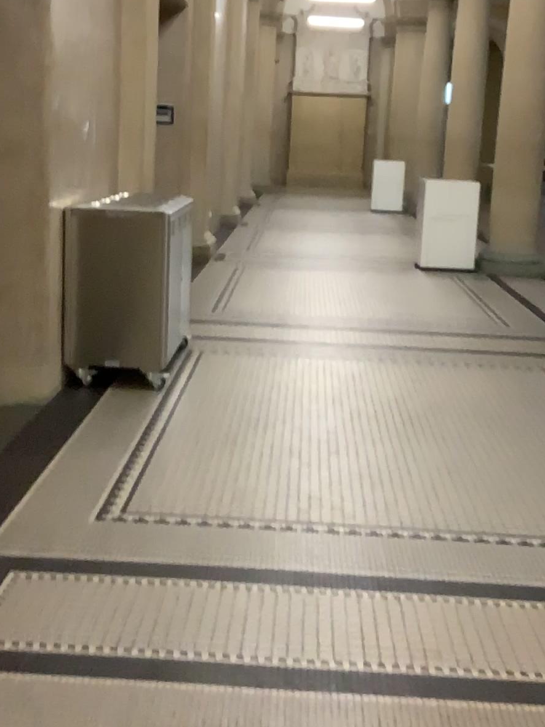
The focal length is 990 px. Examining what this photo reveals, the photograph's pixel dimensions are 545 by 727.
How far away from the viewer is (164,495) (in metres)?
4.04

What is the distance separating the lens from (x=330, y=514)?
3909 mm

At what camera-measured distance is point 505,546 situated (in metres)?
3.67

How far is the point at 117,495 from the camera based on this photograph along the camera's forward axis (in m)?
4.02

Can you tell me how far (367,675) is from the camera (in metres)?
2.80

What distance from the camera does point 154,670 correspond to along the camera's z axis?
9.10ft

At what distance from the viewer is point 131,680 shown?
272 centimetres

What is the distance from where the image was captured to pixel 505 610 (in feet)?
10.5

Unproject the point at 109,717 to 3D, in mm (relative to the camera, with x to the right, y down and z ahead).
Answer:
(-409, 881, 2555)

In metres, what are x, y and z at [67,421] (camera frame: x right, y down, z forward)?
(-1.02, 0.29, 4.96)

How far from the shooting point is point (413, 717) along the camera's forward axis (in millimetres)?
2609
